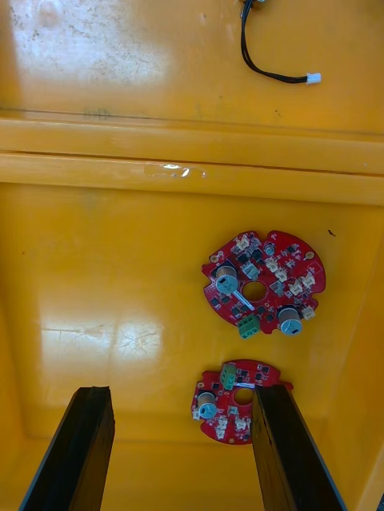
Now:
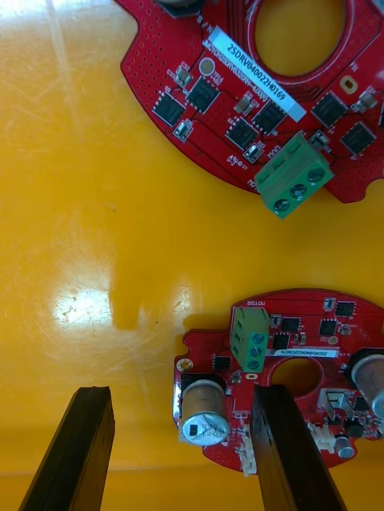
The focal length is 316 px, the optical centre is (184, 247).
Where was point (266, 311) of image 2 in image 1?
[236, 367]
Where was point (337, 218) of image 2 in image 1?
[263, 336]
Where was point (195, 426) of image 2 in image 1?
[204, 409]
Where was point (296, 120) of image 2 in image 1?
[252, 310]
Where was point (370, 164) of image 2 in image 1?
[273, 324]
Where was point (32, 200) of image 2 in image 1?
[160, 317]
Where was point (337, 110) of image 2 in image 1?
[263, 310]
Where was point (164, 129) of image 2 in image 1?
[212, 305]
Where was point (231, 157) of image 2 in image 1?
[231, 315]
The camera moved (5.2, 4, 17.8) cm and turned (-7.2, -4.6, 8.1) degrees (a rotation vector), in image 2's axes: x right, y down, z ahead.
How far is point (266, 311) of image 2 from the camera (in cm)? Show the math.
Same point in image 1: (236, 367)
Lens distortion: small
Without the rotation = (236, 367) rotated by (7.2, 4.6, -8.1) degrees = (273, 315)
Parallax in x = 273 - 266 = 7 px, too small to triangulate
Estimated depth ≈ 10.9 cm
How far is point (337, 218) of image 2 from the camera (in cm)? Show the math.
Same point in image 1: (263, 336)
Lens distortion: small
Without the rotation = (263, 336) rotated by (7.2, 4.6, -8.1) degrees = (297, 282)
Parallax in y = 282 - 218 = 64 px
Pixels from centre = 282 - 247 = 35 px
Depth = (focal length · move down - pixels from centre · move ahead) / parallax = (316 · 4 - 35 · 17.8) / 64 = (1264 - 623) / 64 = 641 / 64 = 10.0 cm
